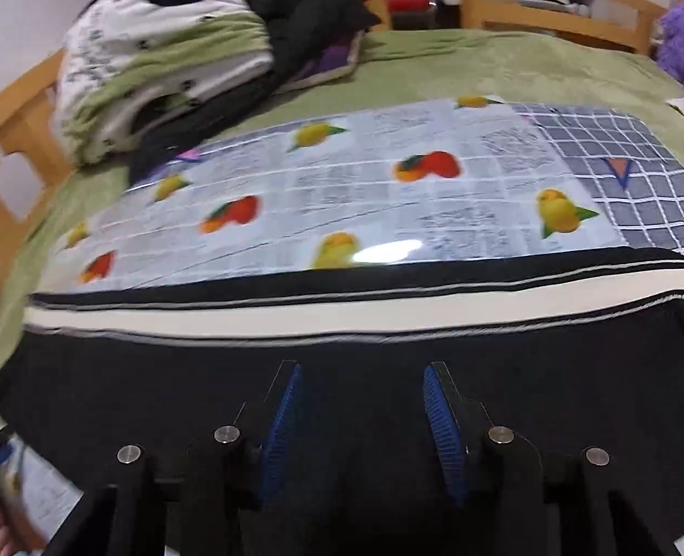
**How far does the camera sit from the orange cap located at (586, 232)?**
can't see any orange cap

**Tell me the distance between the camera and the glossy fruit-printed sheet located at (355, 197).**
37.0 centimetres

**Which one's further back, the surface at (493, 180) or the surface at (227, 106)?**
the surface at (227, 106)

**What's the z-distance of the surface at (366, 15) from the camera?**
62.2 centimetres

